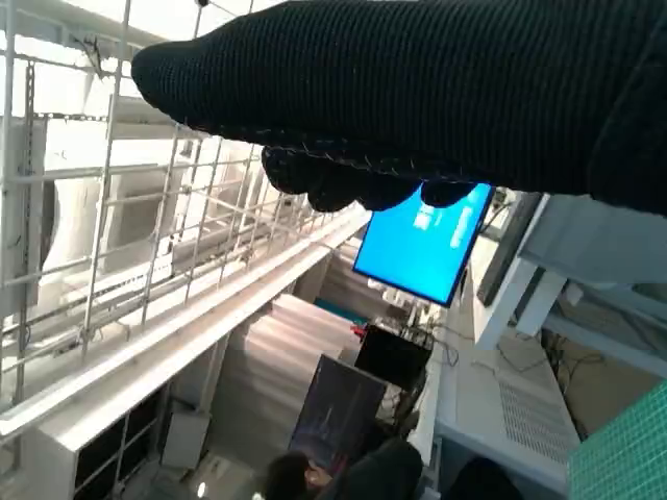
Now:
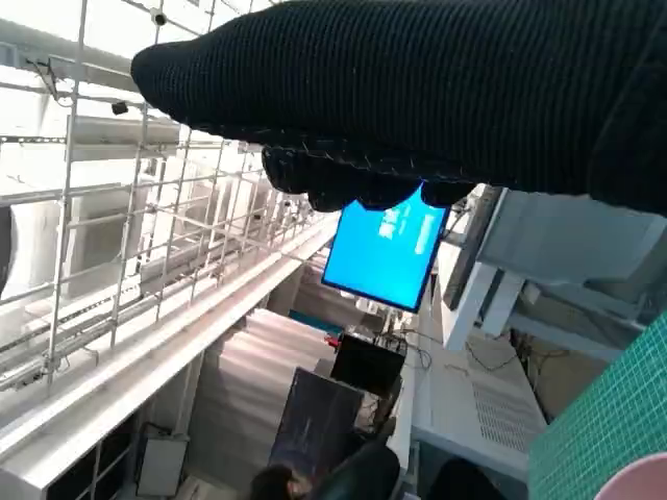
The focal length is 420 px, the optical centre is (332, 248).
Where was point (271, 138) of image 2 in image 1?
on the gripper
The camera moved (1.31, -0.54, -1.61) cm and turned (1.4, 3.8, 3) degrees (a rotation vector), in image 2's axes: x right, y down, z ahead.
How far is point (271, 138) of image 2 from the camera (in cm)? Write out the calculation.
Same point in image 1: it moves with the camera, so can't triangulate
Depth ≈ 7.6 cm
